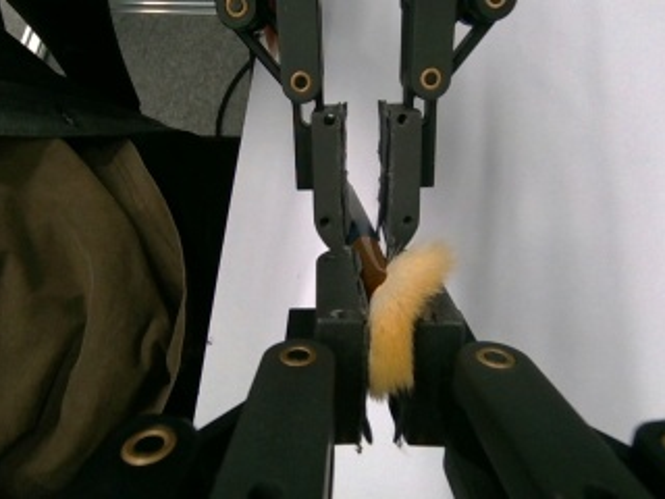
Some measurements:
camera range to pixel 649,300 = 8.8 inches
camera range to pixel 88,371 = 11.6 inches
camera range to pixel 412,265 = 3.8 inches
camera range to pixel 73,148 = 13.6 inches
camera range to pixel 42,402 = 11.3 inches
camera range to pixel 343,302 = 3.2 inches
